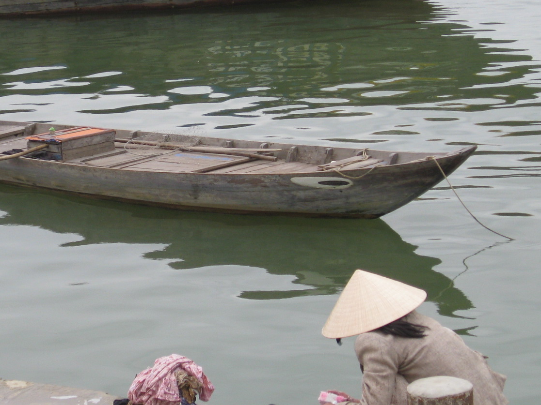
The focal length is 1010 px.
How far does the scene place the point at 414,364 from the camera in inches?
142

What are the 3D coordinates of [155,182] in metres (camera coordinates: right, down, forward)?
(-0.81, -0.14, 7.12)

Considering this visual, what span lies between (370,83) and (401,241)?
14.4ft

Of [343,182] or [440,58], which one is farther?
[440,58]

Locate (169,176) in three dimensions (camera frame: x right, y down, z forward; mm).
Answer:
(-701, -182, 7037)

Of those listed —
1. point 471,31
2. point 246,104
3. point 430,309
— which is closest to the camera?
point 430,309

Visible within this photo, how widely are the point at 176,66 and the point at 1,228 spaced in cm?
522

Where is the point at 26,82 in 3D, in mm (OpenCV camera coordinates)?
(-2894, -1422, 11832)

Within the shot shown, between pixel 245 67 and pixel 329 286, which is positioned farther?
pixel 245 67

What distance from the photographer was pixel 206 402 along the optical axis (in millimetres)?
4604

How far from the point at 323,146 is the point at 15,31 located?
8.59 m

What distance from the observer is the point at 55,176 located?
7.58 meters

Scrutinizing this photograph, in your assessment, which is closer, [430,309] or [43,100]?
[430,309]

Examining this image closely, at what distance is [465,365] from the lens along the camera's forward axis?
363 cm

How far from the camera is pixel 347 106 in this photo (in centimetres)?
1003

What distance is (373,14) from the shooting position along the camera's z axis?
14012 millimetres

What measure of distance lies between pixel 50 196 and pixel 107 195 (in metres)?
0.67

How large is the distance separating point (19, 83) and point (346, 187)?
6.39 m

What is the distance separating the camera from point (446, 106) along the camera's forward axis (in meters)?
9.85

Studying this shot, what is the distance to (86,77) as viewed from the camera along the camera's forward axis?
469 inches

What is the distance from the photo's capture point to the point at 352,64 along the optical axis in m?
11.7

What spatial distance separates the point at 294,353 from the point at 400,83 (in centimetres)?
601

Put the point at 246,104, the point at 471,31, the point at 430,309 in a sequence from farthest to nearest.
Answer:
1. the point at 471,31
2. the point at 246,104
3. the point at 430,309
